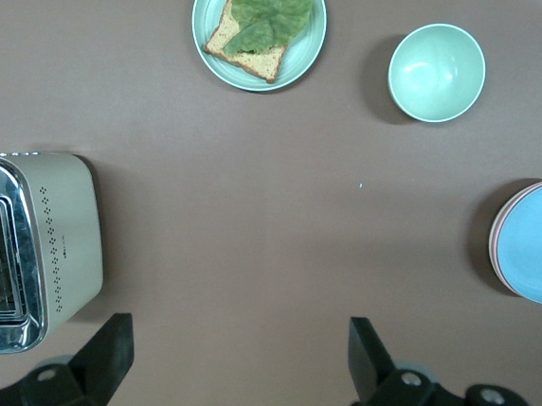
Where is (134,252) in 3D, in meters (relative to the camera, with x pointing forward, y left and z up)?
(0.612, 0.230, -0.083)

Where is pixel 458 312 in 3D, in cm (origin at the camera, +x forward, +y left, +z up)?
(61.9, -31.3, -18.4)

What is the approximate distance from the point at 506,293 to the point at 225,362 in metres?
0.49

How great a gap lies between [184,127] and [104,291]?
12.28 inches

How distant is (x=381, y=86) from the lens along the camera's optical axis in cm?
56.5

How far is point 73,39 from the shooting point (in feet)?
1.84

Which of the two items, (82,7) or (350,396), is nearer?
(82,7)

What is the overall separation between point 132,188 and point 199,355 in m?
0.31

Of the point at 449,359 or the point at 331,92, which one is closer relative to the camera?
the point at 331,92

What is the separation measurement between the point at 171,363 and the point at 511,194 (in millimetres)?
634

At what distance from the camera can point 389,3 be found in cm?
54.7

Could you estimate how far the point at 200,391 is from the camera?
0.65 metres

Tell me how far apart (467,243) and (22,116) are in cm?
75.1

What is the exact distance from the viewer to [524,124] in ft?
1.87

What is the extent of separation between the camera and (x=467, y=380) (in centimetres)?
63.7

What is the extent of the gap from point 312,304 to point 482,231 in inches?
11.87

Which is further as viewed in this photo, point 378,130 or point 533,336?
point 533,336

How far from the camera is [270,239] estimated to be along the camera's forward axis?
605 mm

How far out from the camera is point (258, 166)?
1.926 feet

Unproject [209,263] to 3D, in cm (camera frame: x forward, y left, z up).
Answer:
(61.3, 10.2, -10.1)

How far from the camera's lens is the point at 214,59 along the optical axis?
55.1cm
